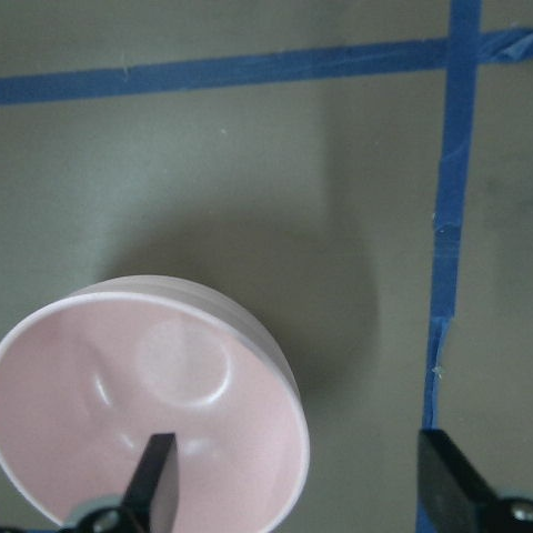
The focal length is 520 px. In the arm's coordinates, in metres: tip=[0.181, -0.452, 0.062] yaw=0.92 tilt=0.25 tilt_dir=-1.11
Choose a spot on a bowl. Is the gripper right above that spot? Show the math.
Bowl: at (123, 411)
Spot straight below the gripper: (303, 349)
Offset right in the picture ≈ -0.084 m
Offset up in the picture ≈ -0.036 m
Picture right, in the arm's axes = (cos(yaw), sin(yaw)) = (cos(0.92), sin(0.92)) = (0.606, 0.796)
Picture up, in the arm's axes = (-sin(yaw), cos(yaw)) = (-0.796, 0.606)
Move = offset right × picture right + offset up × picture up = -0.084 × (0.606, 0.796) + (-0.036) × (-0.796, 0.606) = (-0.022, -0.089) m
Goal = tip + move = (0.181, -0.452) + (-0.022, -0.089) = (0.159, -0.541) m
Length of the move = √((-0.022)² + (-0.089)²) = 0.092 m
Lined up (within 0.02 m)? 0.092 ≥ 0.02, so no
